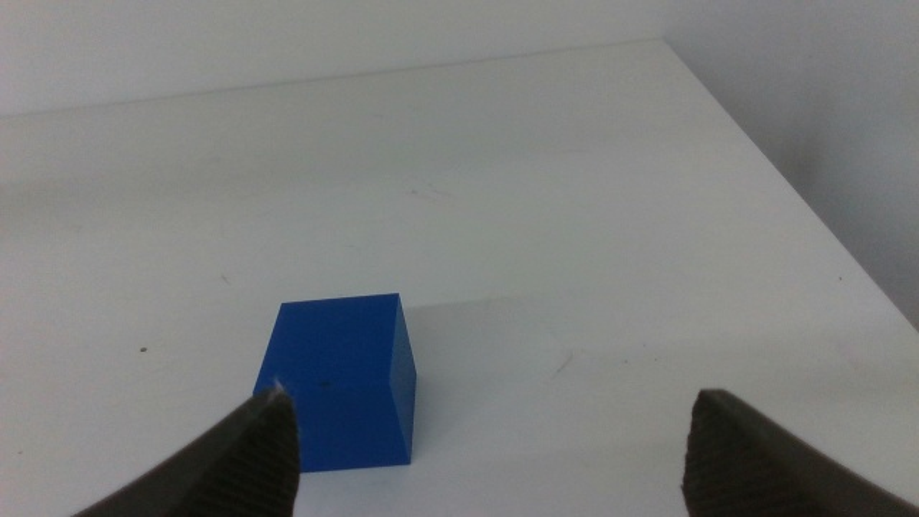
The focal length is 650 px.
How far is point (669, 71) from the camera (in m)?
0.554
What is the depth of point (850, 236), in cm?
58.8
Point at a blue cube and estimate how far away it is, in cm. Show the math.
Position in the image: (339, 361)
Edge pixels: (328, 300), (342, 469)
Span in the image = sqrt((342 - 328)^2 + (469 - 300)^2) = 170 px
Actual span: about 7.0 cm
Depth = focal length * actual span / span in the image = 650 * 7.0 / 170 = 26.8 cm
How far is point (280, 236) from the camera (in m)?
0.414
